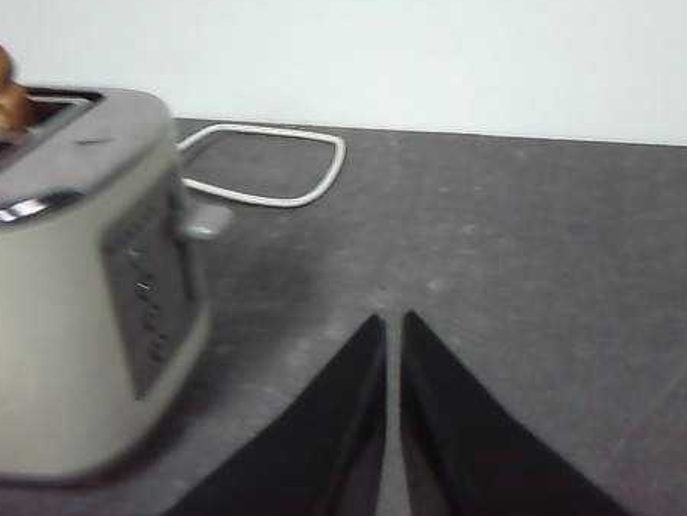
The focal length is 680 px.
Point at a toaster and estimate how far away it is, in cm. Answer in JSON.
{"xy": [52, 304], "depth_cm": 31.1}
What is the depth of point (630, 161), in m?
0.70
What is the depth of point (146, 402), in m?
0.37
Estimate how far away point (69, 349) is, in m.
0.33
